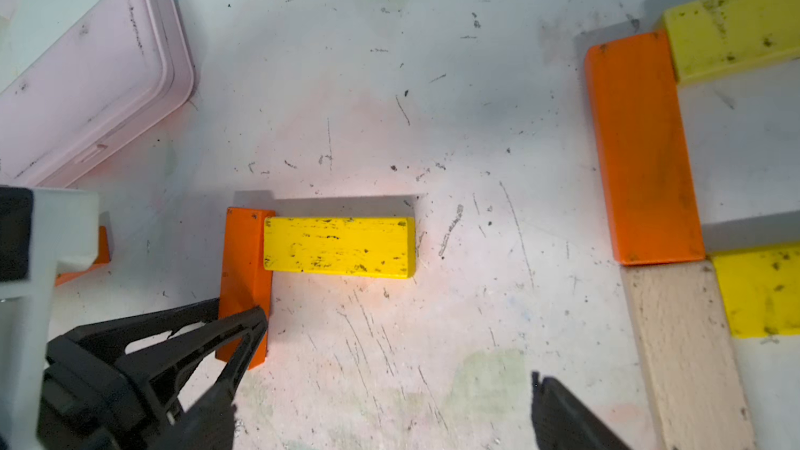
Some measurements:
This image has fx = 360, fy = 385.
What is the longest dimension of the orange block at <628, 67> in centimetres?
I'd put the orange block at <628, 67> at 8.8 cm.
